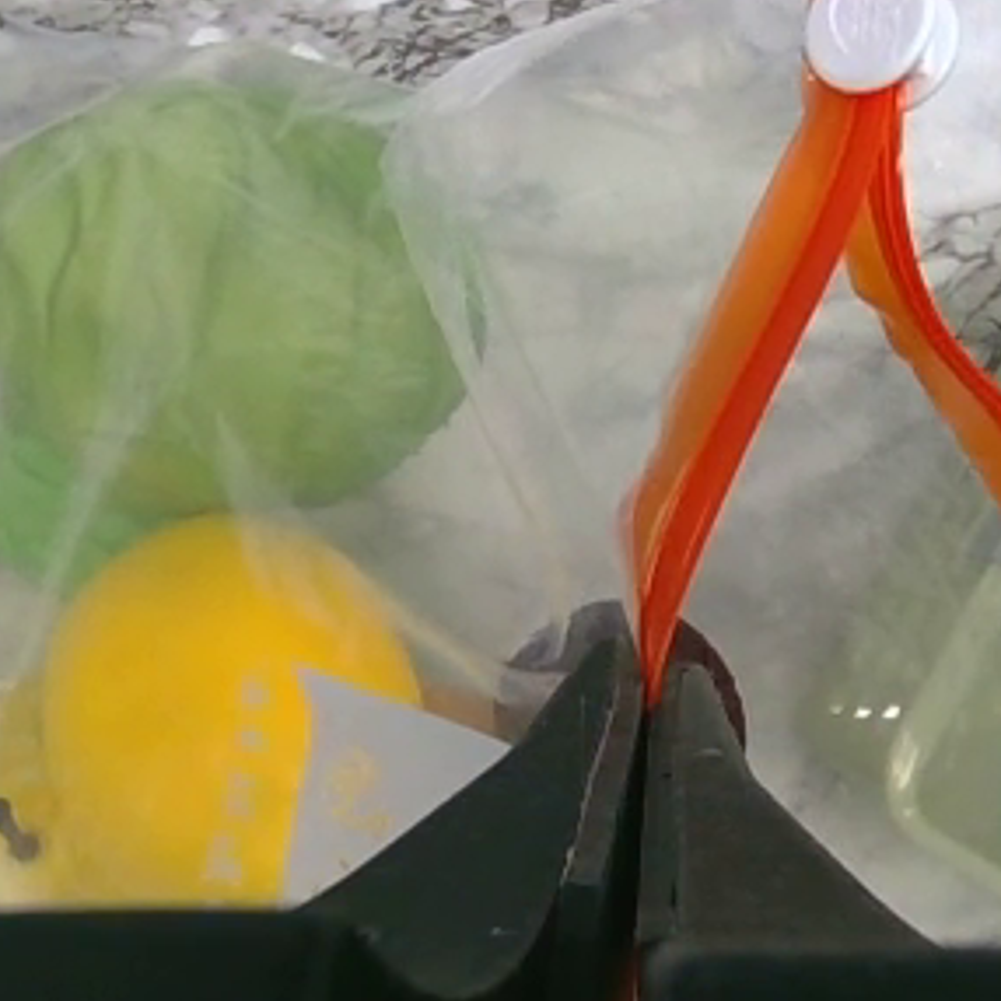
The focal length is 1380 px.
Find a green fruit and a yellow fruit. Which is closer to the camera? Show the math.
Green fruit: pixel (201, 316), depth ~ 30.9 cm
Yellow fruit: pixel (218, 719), depth ~ 24.2 cm
Depths: 24.2 < 30.9
Closer: yellow fruit
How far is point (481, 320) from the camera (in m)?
0.351
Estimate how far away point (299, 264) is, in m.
0.312
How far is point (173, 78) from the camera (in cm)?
32.9
